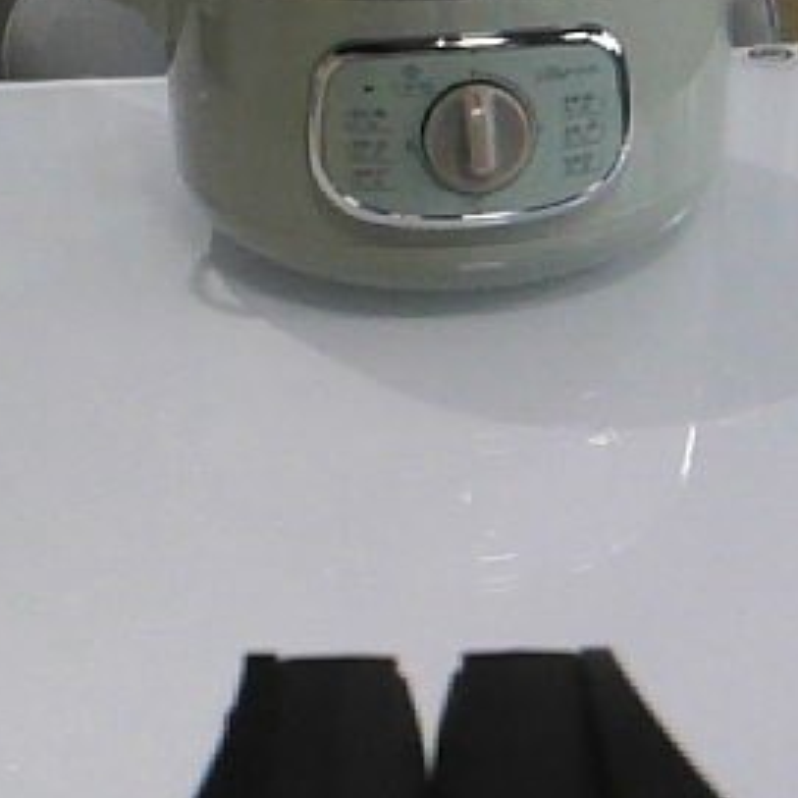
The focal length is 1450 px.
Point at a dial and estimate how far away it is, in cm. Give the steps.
Location: (478, 131)
Edge pixels: (479, 80), (479, 192)
Size in the image = 192 − 80 = 112 px
True size ≈ 4.1 cm
Distance = focal length × true size / size in the image = 1450 × 4.1 / 112 = 53.1 cm
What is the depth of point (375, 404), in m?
0.540
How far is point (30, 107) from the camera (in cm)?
80.7
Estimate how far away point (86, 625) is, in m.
0.442
